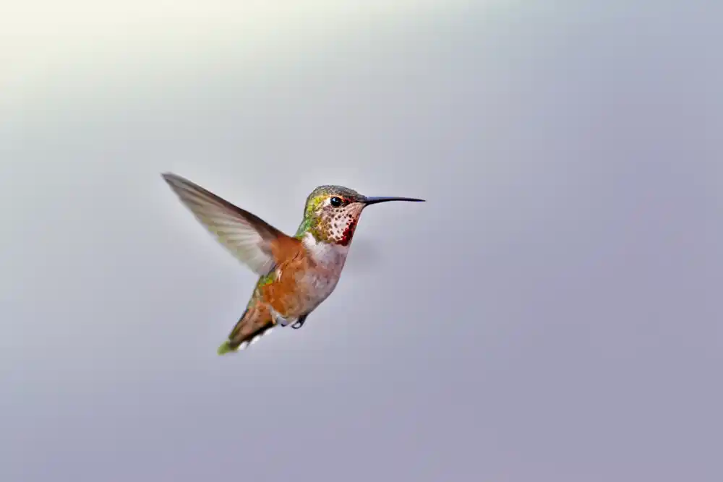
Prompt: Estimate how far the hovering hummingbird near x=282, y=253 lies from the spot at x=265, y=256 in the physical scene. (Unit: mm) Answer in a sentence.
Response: The vector from the spot at x=265, y=256 to the hovering hummingbird near x=282, y=253 has a length of 8mm.

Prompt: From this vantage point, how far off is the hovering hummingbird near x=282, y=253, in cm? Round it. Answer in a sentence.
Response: The distance from the camera to the hovering hummingbird near x=282, y=253 is 30cm.

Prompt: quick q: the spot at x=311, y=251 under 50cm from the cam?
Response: yes

